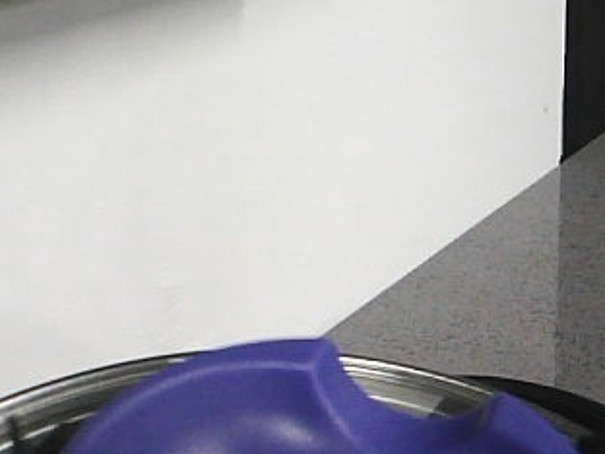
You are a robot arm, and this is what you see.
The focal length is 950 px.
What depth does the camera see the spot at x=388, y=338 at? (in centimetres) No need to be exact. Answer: Looks like 66 centimetres.
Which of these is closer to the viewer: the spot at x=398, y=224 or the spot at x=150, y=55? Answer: The spot at x=150, y=55, I think.
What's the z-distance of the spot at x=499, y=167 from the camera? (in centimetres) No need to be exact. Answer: 82 centimetres from the camera.
